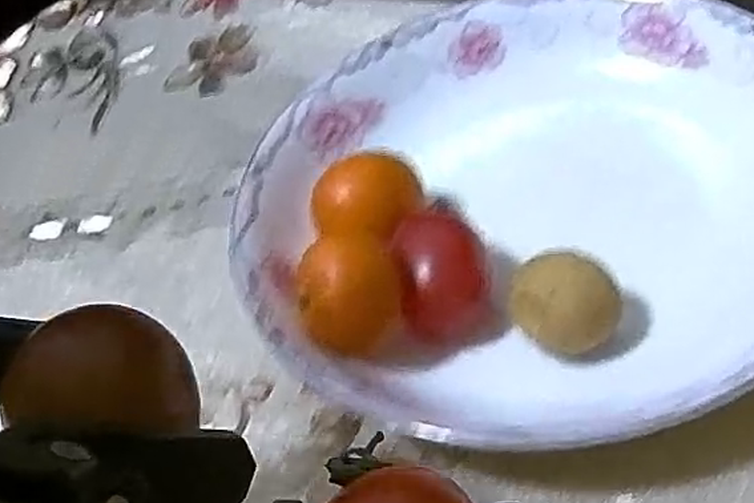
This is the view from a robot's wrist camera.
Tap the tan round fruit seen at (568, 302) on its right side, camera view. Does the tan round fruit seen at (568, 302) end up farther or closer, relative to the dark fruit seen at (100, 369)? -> closer
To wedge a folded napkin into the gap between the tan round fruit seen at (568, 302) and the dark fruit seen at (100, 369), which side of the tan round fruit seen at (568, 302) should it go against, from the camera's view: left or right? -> left
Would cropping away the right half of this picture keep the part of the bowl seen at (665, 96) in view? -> no
